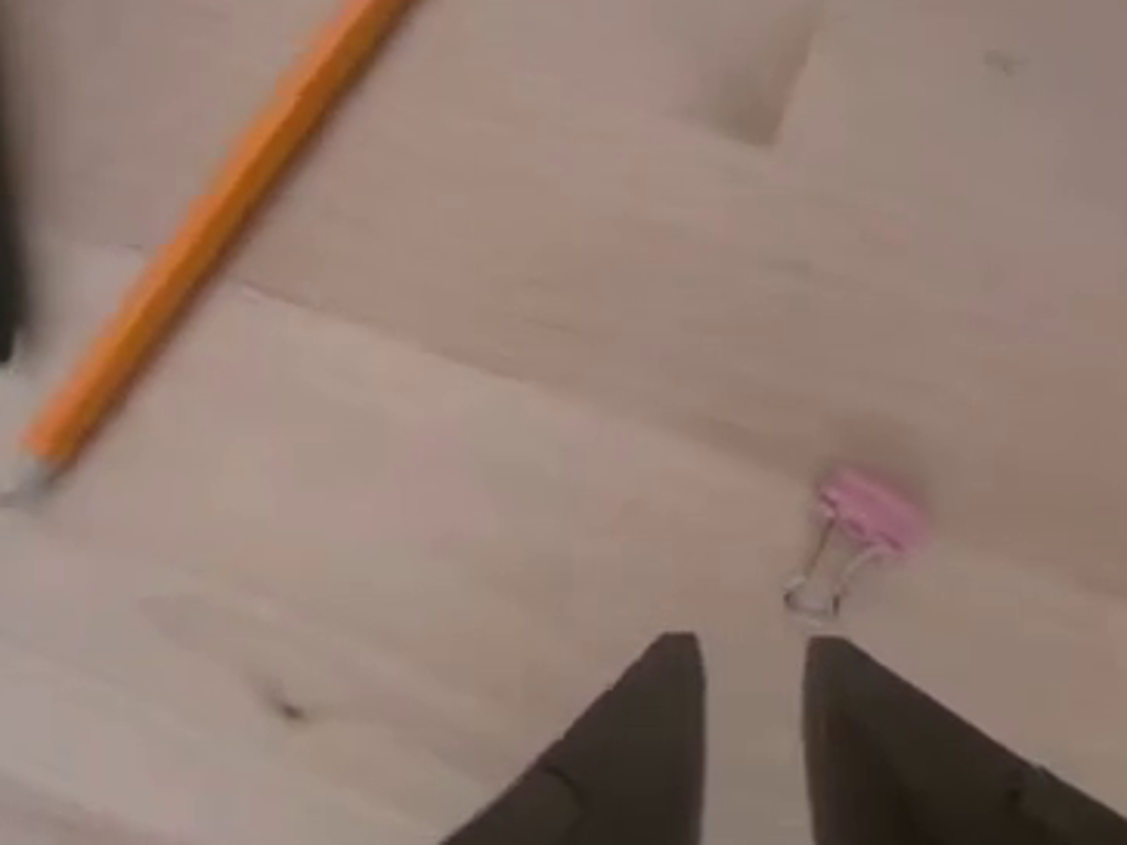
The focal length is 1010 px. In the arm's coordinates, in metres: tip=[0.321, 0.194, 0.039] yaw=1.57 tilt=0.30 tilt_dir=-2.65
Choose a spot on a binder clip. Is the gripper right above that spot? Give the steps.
Binder clip: pixel (852, 530)
Spot straight below the gripper: (781, 586)
Gap right in the picture: about 0.011 m
Gap up in the picture: about 0.009 m
Picture right, in the arm's axes = (cos(yaw), sin(yaw)) = (cos(1.57), sin(1.57)) = (0.001, 1.000)
Picture up, in the arm's axes = (-sin(yaw), cos(yaw)) = (-1.000, 0.001)
Move = gap right * picture right + gap up * picture up = 0.011 * (0.001, 1.000) + 0.009 * (-1.000, 0.001) = (-0.009, 0.011) m
Target = tip + move = (0.321, 0.194) + (-0.009, 0.011) = (0.312, 0.205) m
Length of the move = sqrt((-0.009)^2 + 0.011^2) = 0.014 m
Lined up (within 0.02 m)? 0.014 < 0.02, so yes
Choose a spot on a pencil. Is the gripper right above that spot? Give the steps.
Pencil: pixel (227, 199)
Spot straight below the gripper: (781, 586)
Gap right in the picture: about -0.089 m
Gap up in the picture: about 0.061 m
Picture right, in the arm's axes = (cos(yaw), sin(yaw)) = (cos(1.57), sin(1.57)) = (0.001, 1.000)
Picture up, in the arm's axes = (-sin(yaw), cos(yaw)) = (-1.000, 0.001)
Move = gap right * picture right + gap up * picture up = -0.089 * (0.001, 1.000) + 0.061 * (-1.000, 0.001) = (-0.061, -0.089) m
Target = tip + move = (0.321, 0.194) + (-0.061, -0.089) = (0.260, 0.105) m
Length of the move = sqrt((-0.061)^2 + (-0.089)^2) = 0.108 m
Lined up (within 0.02 m)? 0.108 >= 0.02, so no
